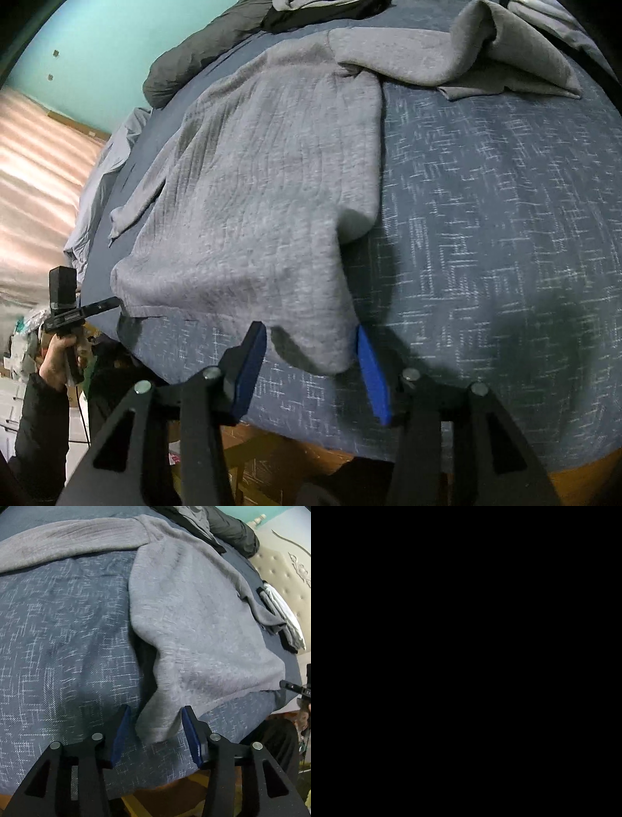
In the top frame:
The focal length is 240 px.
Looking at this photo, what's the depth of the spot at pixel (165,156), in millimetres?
453 millimetres

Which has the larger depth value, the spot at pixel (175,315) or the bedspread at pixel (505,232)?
The spot at pixel (175,315)

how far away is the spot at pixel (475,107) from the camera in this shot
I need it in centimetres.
13.7 centimetres

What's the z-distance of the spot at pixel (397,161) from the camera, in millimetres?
168 millimetres

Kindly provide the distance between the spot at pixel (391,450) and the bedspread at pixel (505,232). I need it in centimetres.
15.3 centimetres

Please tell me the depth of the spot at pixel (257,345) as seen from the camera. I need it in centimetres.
10.5 centimetres

